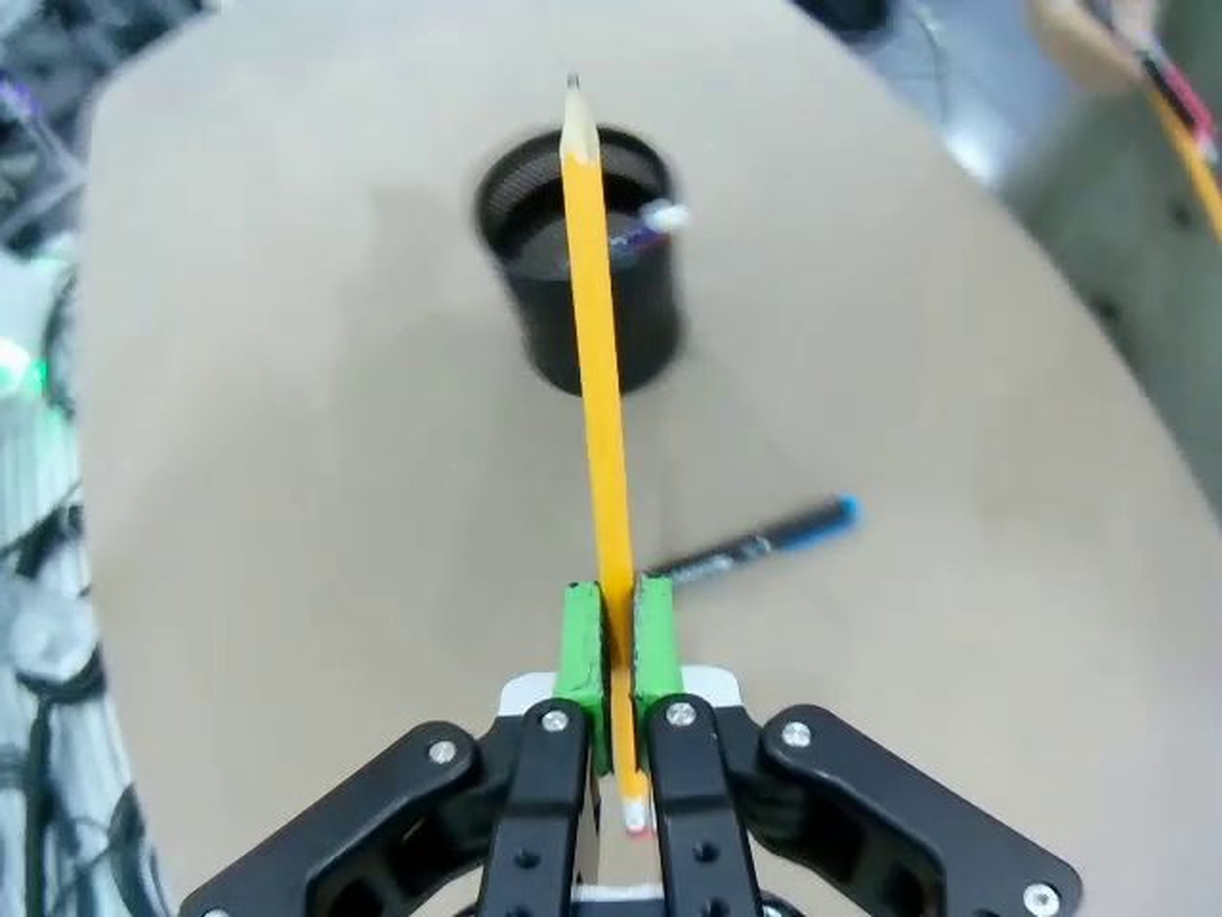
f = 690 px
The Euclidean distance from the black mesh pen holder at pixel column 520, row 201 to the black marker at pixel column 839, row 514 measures 19.6 centimeters.
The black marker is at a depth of 29.3 centimeters.
